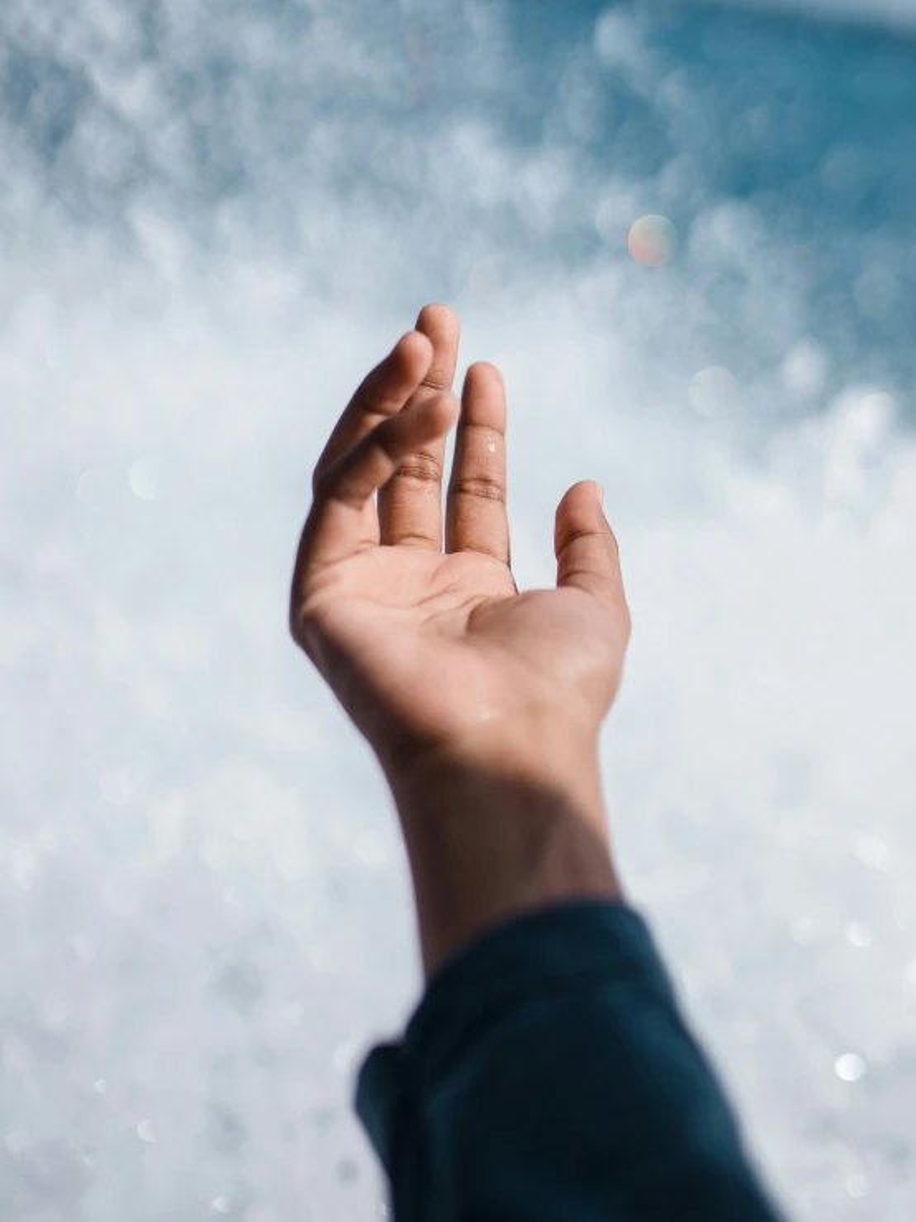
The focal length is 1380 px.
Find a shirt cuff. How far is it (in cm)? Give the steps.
Pixel: (498, 992)
Edge pixels: (356, 1095), (630, 910)
Span in pixels = √((630 − 356)² + (1095 − 910)²) = 331 px
Physical span ≈ 10.5 cm
Distance = focal length × physical span ÷ span in pixels = 1380 × 10.5 ÷ 331 = 43.8 cm
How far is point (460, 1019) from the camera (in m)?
0.43
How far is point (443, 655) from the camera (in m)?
0.59
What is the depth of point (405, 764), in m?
0.56
